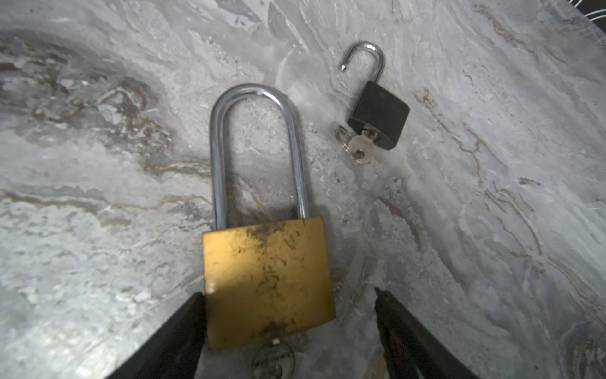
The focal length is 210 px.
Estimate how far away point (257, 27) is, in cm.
13.0
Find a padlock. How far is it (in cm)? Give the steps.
Position in the image: (268, 287)
Opposite edges: (237, 85), (273, 338)
Apparent size = √((273 − 237)² + (338 − 85)²) = 256 px
Physical size ≈ 11.8 cm
Depth = focal length × physical size / apparent size = 210 × 11.8 / 256 = 9.7 cm
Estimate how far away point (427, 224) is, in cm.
13.5
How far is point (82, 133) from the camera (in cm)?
9.9
